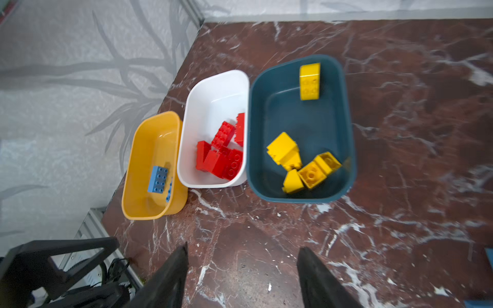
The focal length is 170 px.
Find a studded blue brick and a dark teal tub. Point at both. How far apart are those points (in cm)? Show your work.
Studded blue brick: at (160, 171), depth ≈ 45.1 cm
Dark teal tub: at (315, 122), depth ≈ 34.1 cm
Difference in the image plane ≈ 37.0 cm
Depth difference = 45.1 − 34.1 = 11.0 cm
Straight-line distance = √(difference in the image plane² + depth difference²) = √(37.0² + 11.0²) = 38.6 cm
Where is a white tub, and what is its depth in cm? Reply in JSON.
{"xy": [218, 96], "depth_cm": 45.8}
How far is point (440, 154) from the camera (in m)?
0.26
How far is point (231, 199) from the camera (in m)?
0.38
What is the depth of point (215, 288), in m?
0.34
